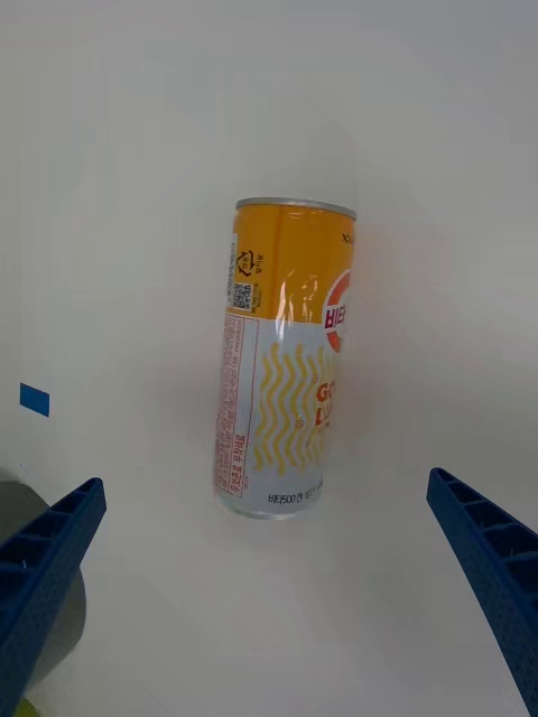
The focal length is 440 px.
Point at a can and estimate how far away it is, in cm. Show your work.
Position in the image: (287, 360)
Edges: (265, 517), (297, 200)
Span in pixels = sqrt((297 - 265)^2 + (517 - 200)^2) = 319 px
Actual span ≈ 12.9 cm
Depth = focal length * actual span / span in pixels = 440 * 12.9 / 319 = 17.8 cm
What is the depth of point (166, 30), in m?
0.24
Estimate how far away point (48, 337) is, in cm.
32.6
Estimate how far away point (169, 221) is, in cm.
25.7
